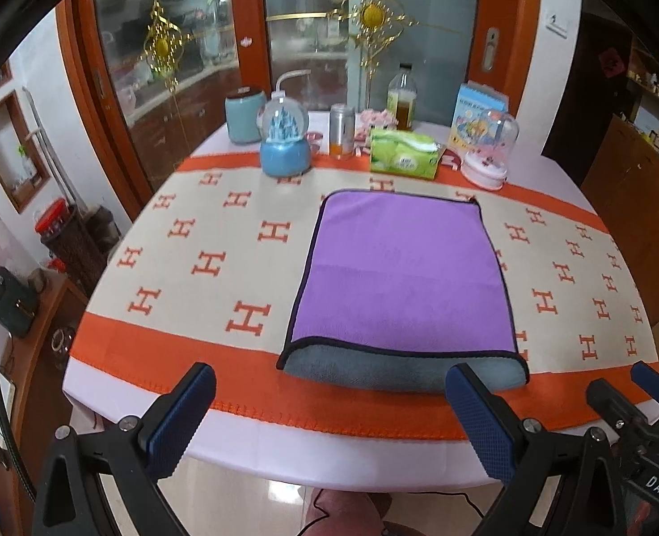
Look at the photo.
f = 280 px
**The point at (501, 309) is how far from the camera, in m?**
Approximately 0.325 metres.

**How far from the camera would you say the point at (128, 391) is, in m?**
Approximately 0.253 metres.

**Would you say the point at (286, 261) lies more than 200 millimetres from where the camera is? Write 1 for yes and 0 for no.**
1

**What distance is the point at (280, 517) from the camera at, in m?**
Approximately 0.647 metres.

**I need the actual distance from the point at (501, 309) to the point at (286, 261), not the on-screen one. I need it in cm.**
Approximately 31.1 centimetres.

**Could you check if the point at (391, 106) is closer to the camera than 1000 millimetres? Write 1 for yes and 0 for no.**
1

